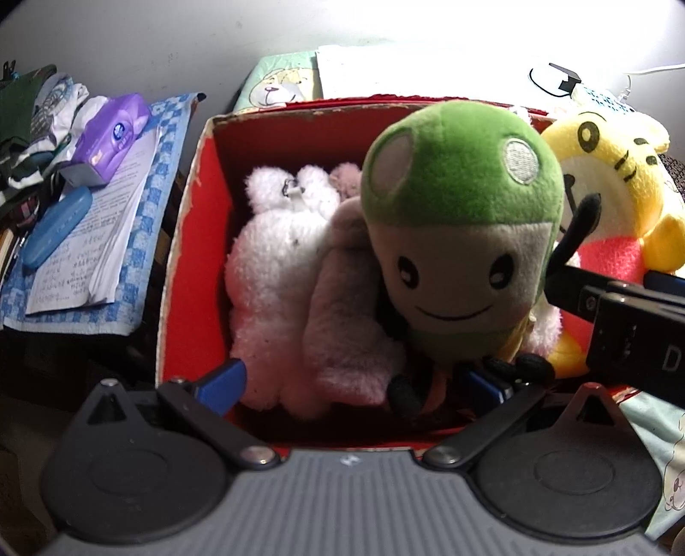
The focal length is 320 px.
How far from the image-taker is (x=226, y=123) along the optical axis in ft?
0.547

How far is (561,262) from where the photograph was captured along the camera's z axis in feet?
0.365

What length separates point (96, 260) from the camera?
0.288 meters

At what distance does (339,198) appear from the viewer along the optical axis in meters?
0.185

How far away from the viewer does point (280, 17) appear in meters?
0.380

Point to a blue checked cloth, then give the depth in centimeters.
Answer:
(141, 239), 30.8 centimeters

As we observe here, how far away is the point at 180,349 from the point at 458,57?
1.842 ft

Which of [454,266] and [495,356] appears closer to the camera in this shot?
[454,266]

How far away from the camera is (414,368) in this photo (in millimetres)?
124

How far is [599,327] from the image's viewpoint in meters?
0.071

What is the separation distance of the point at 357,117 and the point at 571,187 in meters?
0.134

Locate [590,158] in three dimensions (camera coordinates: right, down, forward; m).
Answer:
(0.133, -0.071, 0.132)

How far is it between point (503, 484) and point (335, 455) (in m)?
0.034

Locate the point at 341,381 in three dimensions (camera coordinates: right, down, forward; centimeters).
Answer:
(-0.4, 3.6, 11.4)

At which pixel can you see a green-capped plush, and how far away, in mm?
(463, 222), 88 mm

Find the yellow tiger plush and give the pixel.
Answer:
(617, 188)

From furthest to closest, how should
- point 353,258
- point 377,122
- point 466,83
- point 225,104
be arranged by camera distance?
point 225,104, point 466,83, point 377,122, point 353,258

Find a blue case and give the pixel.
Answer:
(56,226)

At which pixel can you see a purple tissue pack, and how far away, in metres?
[107,141], 0.317 metres

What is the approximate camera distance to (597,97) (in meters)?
0.369

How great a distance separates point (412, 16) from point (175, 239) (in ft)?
1.748

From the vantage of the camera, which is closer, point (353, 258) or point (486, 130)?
point (486, 130)

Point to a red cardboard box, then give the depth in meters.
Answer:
[193, 239], 0.146 meters
